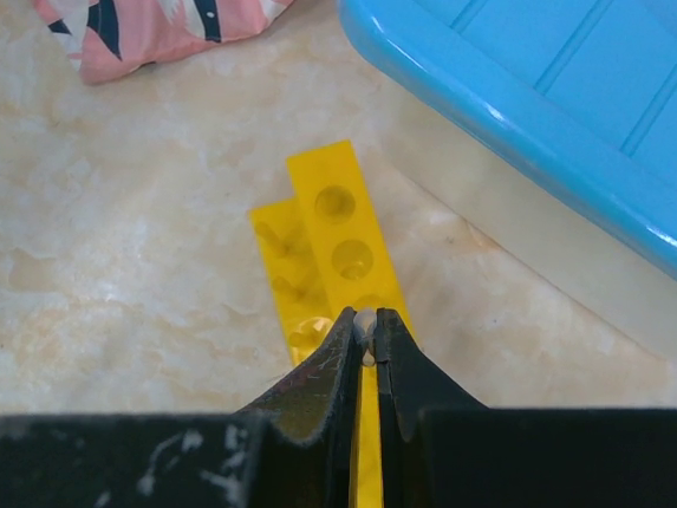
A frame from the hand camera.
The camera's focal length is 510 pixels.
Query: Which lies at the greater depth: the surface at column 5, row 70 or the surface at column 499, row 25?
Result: The more distant is the surface at column 5, row 70.
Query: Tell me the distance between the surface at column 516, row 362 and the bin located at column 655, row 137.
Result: Close to 20.5 centimetres.
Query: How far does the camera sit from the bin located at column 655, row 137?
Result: 18.9 centimetres from the camera.
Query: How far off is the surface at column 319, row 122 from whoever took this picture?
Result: The camera is 38.8 centimetres from the surface at column 319, row 122.
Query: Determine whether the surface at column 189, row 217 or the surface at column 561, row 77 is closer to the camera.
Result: The surface at column 561, row 77 is closer.
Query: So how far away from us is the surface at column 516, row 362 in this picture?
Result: I'd say 35.3 centimetres.
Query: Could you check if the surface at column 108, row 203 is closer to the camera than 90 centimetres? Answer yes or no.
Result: Yes.
